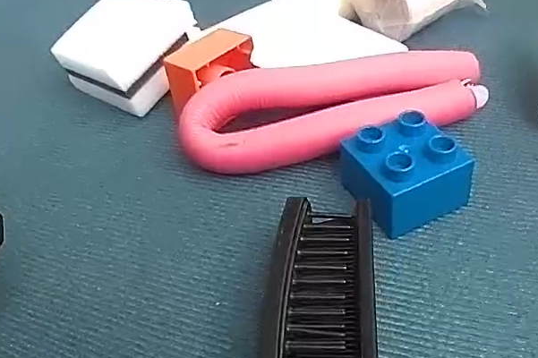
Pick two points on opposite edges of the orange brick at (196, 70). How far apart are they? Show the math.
Actual size ~ 3.7 cm
Edges: (168, 89), (249, 36)
Size in pixels = sqrt((249 - 168)**2 + (89 - 36)**2) = 97 px
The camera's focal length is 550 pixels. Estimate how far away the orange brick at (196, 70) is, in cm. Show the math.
Distance from the camera = focal length * actual size / size in pixels = 550 * 3.7 / 97 = 21.0 cm
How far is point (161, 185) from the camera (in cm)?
19.3
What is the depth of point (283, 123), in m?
0.186
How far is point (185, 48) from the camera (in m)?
0.201
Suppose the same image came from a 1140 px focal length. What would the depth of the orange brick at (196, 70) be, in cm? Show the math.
Distance from the camera = focal length * actual size / size in pixels = 1140 * 3.7 / 97 = 43.5 cm
